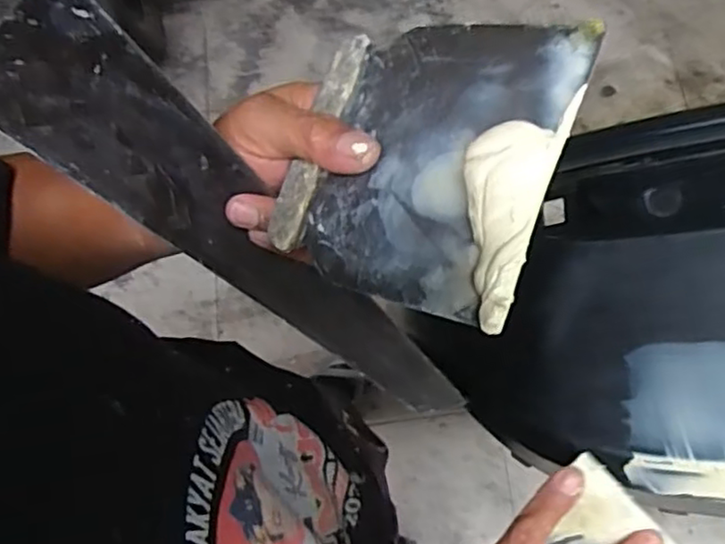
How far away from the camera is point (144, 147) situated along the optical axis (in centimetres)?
28.5

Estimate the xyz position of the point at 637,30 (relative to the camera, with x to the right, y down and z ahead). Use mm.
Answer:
(712, -624, 1698)

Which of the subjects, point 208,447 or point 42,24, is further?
point 208,447

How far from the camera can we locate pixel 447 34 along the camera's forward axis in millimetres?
271

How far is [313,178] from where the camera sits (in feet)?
0.93

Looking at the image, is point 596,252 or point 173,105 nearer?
point 173,105

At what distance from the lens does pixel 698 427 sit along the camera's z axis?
295 millimetres

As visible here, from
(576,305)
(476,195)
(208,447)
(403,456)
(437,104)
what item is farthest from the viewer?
(403,456)

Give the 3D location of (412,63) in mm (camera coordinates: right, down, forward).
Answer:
(21, -85, 275)

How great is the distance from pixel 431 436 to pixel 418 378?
1.05m

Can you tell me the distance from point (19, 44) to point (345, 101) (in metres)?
0.12

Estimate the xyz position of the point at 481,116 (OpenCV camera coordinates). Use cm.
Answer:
(4.5, -5.9, 25.0)

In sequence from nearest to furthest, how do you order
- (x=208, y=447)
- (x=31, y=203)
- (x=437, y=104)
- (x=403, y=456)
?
(x=437, y=104) → (x=208, y=447) → (x=31, y=203) → (x=403, y=456)

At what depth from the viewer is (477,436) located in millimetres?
1382

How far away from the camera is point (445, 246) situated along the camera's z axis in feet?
0.78

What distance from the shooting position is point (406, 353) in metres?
0.37

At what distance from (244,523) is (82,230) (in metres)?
0.20

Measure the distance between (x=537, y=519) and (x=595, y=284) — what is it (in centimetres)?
12.5

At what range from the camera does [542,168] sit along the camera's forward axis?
223 millimetres

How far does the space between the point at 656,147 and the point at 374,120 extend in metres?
0.20

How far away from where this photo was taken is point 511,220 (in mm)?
220

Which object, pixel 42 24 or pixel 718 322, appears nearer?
pixel 42 24

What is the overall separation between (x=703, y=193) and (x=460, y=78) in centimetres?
20.4
